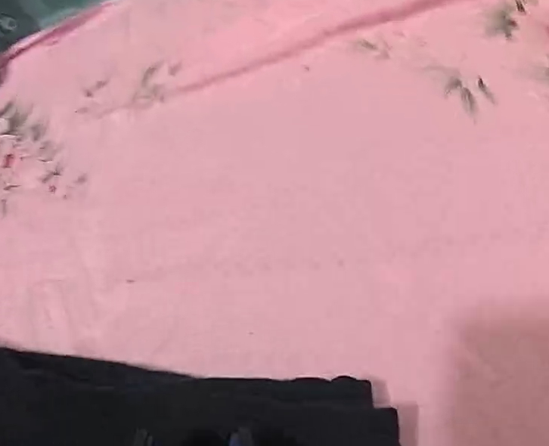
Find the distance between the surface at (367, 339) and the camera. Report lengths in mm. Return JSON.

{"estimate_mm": 170}

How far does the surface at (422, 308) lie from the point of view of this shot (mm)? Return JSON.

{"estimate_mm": 171}

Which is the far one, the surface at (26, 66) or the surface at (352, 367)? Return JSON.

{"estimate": "surface at (26, 66)"}

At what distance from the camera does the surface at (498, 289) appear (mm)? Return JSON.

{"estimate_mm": 165}

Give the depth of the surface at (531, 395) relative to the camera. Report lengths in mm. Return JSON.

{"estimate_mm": 132}

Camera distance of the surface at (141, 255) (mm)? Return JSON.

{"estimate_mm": 244}

